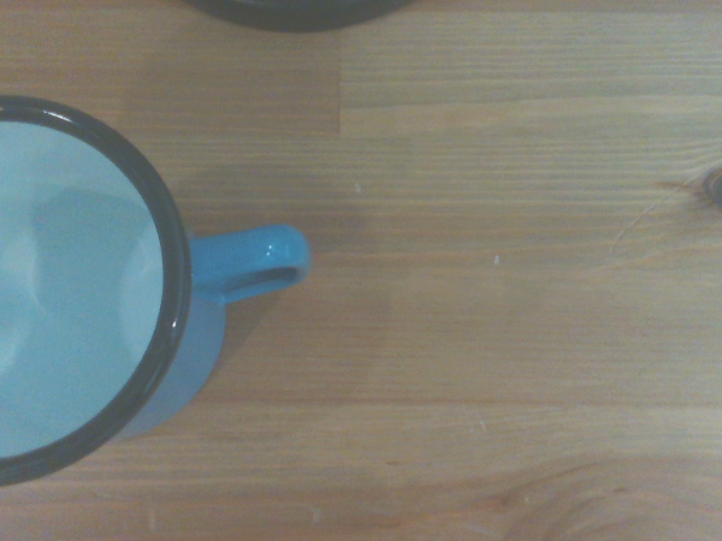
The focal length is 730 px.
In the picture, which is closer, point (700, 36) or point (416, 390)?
point (416, 390)

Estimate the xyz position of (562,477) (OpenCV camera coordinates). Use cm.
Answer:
(6.5, 6.7, 23.5)

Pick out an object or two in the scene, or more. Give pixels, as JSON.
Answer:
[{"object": "mug", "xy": [66, 290]}]

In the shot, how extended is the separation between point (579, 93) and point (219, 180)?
0.129 metres

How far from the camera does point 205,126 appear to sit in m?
0.254

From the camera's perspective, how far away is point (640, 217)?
249 millimetres

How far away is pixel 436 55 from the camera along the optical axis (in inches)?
10.18

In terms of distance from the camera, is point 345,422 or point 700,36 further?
point 700,36

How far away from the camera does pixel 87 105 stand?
0.839ft

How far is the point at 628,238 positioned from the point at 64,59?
205mm

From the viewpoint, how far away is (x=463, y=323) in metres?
0.243

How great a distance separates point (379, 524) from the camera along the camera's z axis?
23.2 centimetres

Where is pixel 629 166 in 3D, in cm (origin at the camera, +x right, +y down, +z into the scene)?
(9.2, -3.6, 25.2)

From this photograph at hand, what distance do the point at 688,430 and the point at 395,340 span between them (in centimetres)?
9.9

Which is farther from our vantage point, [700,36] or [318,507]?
[700,36]

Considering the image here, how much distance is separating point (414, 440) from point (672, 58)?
16.1cm

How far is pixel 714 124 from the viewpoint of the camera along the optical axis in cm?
25.4

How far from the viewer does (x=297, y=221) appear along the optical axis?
24.9 centimetres
